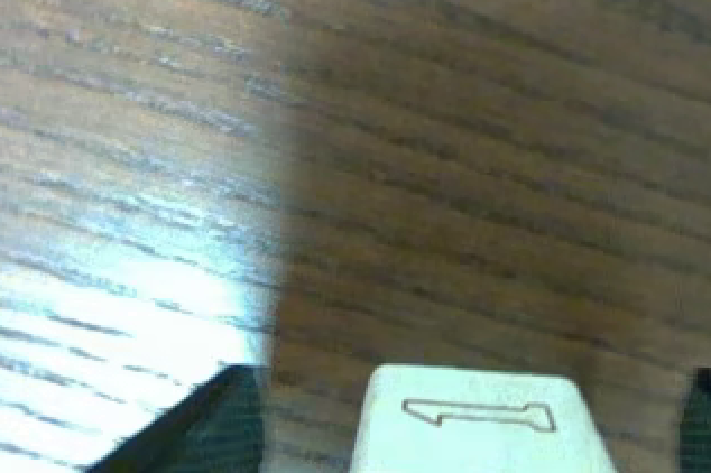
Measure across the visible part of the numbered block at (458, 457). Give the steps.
True span ≈ 2.8 cm
Edges: (355, 457), (606, 457)
Span in the image = 606 - 355 = 251 px
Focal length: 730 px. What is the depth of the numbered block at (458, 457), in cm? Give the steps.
Depth = focal length · true span / span in the image = 730 · 2.8 / 251 = 8.1 cm
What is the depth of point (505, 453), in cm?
8.0
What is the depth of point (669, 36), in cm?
10.6
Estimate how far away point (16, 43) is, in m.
0.101
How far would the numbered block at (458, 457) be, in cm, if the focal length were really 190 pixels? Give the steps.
Depth = focal length · true span / span in the image = 190 · 2.8 / 251 = 2.1 cm
